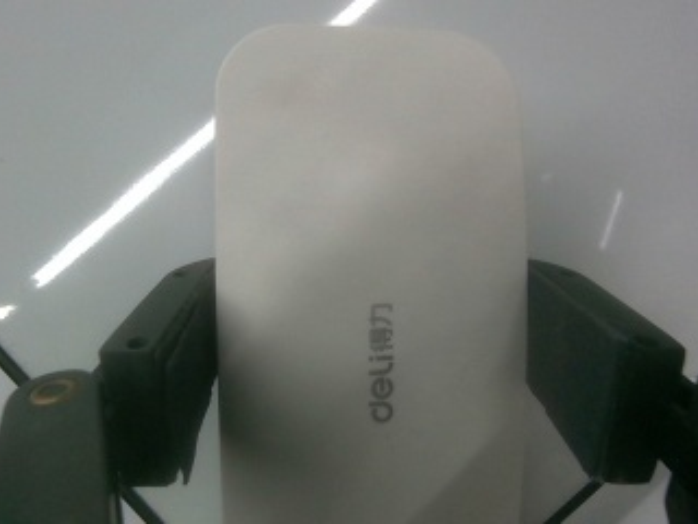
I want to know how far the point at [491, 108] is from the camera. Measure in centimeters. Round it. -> Roughly 9 cm from the viewpoint.
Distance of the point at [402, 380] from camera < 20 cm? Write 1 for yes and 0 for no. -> 1
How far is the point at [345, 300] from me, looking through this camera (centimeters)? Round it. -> It's 9 cm away.
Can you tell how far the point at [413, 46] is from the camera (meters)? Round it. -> I'd say 0.09 m.
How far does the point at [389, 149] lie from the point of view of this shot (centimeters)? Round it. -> Estimated at 9 cm.
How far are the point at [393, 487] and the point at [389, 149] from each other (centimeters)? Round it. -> Best guess: 6 cm.
